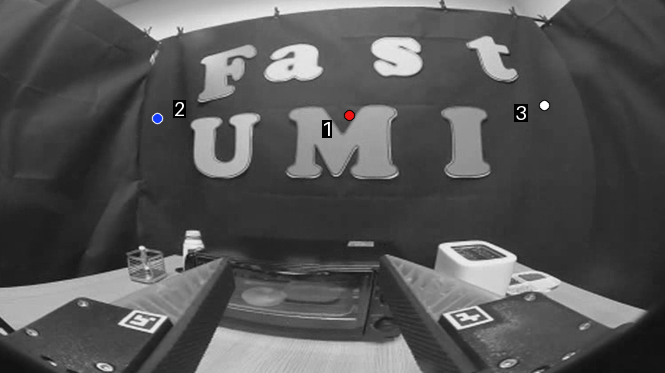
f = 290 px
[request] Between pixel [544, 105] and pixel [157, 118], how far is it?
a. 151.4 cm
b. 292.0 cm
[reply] a
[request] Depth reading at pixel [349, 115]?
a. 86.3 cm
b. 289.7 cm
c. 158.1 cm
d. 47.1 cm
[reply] a
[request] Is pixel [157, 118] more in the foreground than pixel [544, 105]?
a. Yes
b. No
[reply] b
